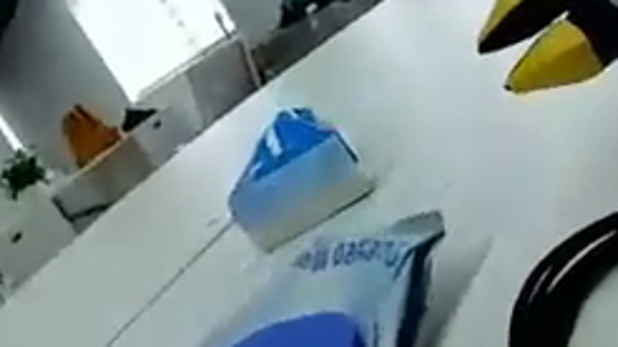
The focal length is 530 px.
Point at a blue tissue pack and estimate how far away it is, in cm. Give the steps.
Pixel: (300, 174)
Edge pixels: (232, 213), (345, 138)
Span in pixels = √((345 − 232)² + (213 − 138)²) = 136 px
Physical span ≈ 10.4 cm
Distance = focal length × physical span / span in pixels = 530 × 10.4 / 136 = 40.5 cm
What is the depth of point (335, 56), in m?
1.171
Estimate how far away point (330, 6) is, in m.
2.374
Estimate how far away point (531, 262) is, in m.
0.231
